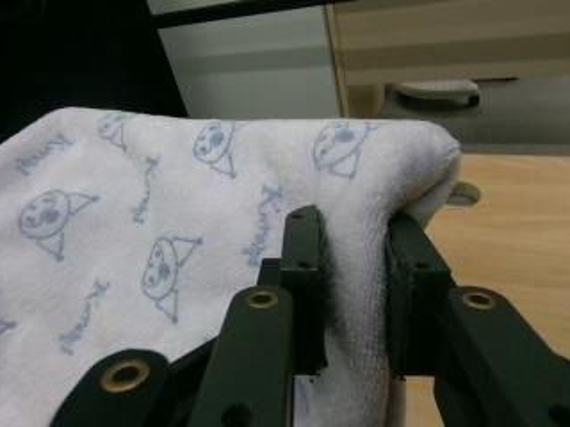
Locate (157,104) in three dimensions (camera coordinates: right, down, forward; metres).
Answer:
(-0.425, -0.369, 1.329)

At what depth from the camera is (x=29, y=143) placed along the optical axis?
0.17 m

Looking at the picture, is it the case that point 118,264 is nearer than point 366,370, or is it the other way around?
point 366,370

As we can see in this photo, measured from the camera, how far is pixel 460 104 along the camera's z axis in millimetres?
1751

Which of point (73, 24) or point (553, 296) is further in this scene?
point (73, 24)

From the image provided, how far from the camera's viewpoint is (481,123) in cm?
157.9

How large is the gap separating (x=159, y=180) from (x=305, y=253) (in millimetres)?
77

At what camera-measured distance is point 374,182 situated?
0.09m

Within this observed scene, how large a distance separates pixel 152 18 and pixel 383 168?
1390mm

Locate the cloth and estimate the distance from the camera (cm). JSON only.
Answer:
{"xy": [355, 258], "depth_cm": 8.7}

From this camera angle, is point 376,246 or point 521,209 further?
point 521,209

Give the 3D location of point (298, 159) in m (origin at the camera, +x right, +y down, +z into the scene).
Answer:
(0.004, -0.015, 0.109)

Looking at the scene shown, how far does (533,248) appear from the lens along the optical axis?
0.33m

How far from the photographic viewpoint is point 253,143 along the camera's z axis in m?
0.13

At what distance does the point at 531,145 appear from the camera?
1383 mm

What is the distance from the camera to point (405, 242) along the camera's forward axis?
0.08 metres

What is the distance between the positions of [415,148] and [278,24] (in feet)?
4.74

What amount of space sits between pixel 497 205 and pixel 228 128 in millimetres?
337
